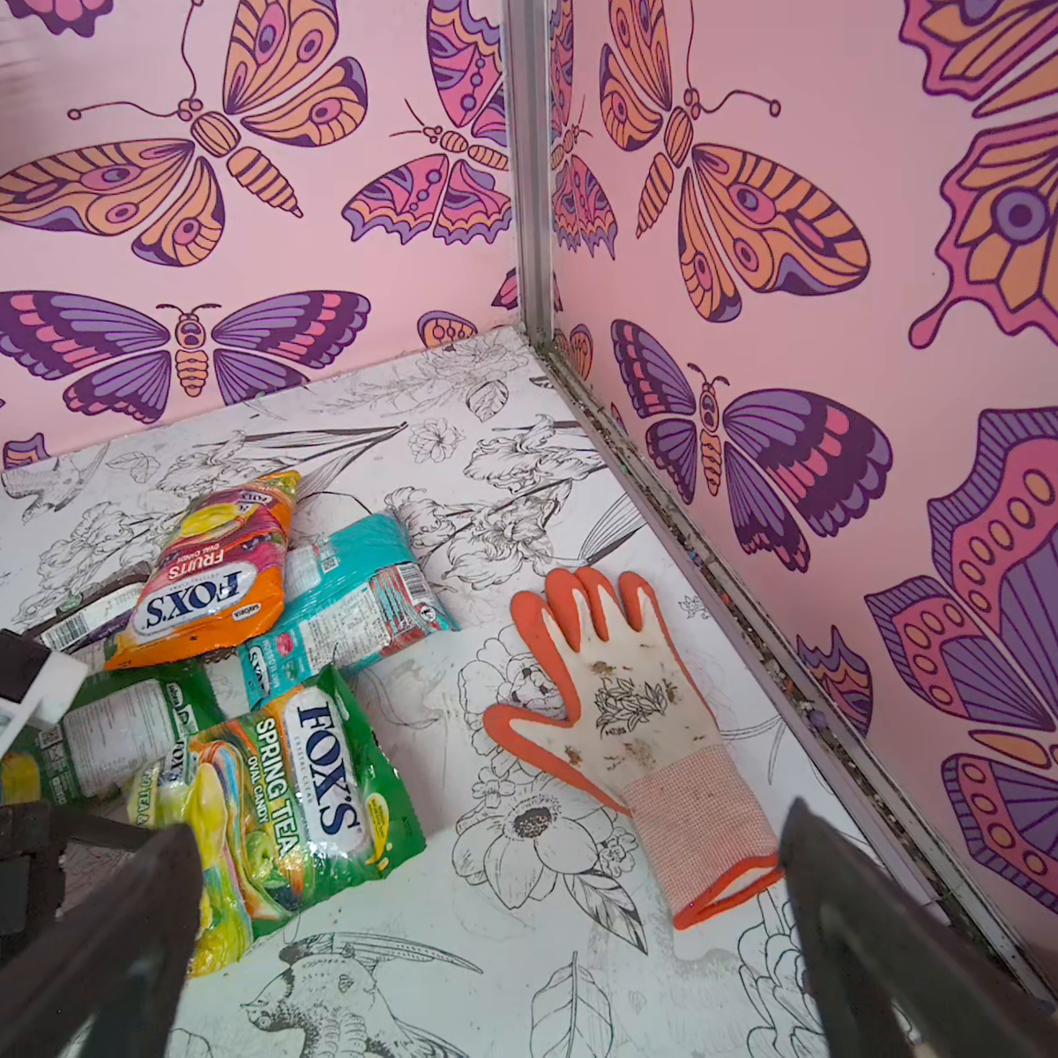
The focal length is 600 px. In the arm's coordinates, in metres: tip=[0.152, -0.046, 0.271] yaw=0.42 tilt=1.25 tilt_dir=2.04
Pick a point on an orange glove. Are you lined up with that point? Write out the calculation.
Orange glove: at (629, 724)
Where the gripper would land, going straight down: (562, 1047)
Gap right in the image ≈ 0.055 m
Gap up in the image ≈ 0.141 m
Image right, in the arm's axes = (cos(yaw), sin(yaw)) = (cos(0.42), sin(0.42)) = (0.913, 0.408)
Image up, in the arm's axes = (-sin(yaw), cos(yaw)) = (-0.408, 0.913)
Move = gap right × image right + gap up × image up = 0.055 × (0.913, 0.408) + 0.141 × (-0.408, 0.913) = (-0.007, 0.151) m
Target = tip + move = (0.152, -0.046) + (-0.007, 0.151) = (0.145, 0.105) m
Distance to move = √((-0.007)² + 0.151²) = 0.151 m
Lined up (within 0.02 m)? 0.151 ≥ 0.02, so no
